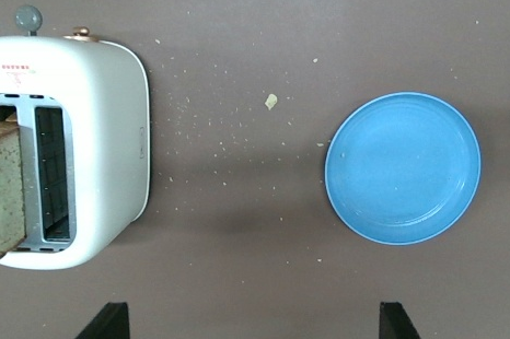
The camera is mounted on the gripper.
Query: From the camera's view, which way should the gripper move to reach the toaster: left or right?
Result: left
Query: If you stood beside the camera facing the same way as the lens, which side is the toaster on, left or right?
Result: left
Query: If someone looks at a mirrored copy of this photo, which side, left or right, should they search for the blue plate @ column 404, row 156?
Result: left
